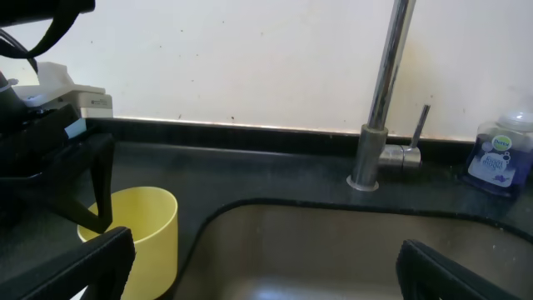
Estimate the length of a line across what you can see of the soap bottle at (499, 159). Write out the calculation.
Real size: about 13.1 cm
Edges: (488, 191), (518, 109)
Size in the image = sqrt((518 - 488)^2 + (191 - 109)^2) = 87 px
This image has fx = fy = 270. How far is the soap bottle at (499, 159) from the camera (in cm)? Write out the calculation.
Distance from the camera = focal length * real size / size in the image = 270 * 13.1 / 87 = 40.7 cm
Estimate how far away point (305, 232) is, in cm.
35.6
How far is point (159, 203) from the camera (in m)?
0.259
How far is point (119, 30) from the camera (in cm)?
44.9
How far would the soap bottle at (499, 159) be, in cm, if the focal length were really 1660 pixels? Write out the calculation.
Distance from the camera = focal length * real size / size in the image = 1660 * 13.1 / 87 = 250.0 cm
